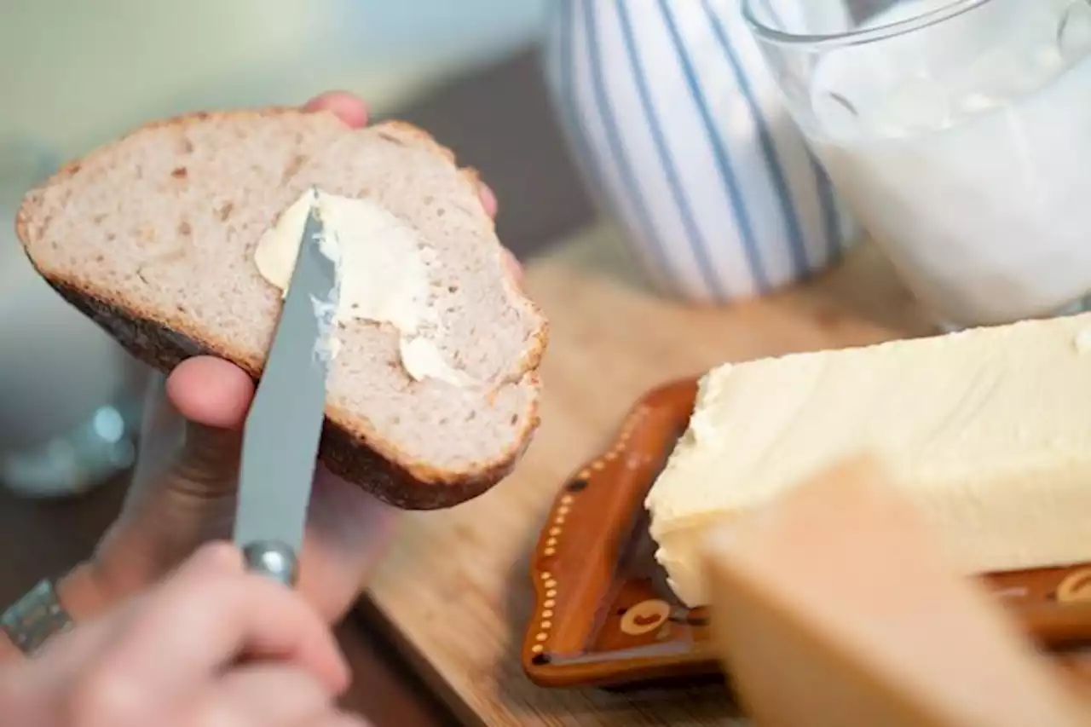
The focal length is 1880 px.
### How far is the surface at (965, 154) from me, looking through this camera? No need to be exact.
50 cm

### Camera-to-butter knife range? No need to be exact.
46 cm

### Let me know the depth of the smear of butter at (366, 273). No need to be exact.
51 cm

### how far apart the smear of butter at (366, 273) and the butter knife at (287, 416)
No need to be exact.
6 cm

### Please report how much more distance separates the camera from the surface at (379, 575) than from the surface at (1013, 417). No need to be exact.
8 cm

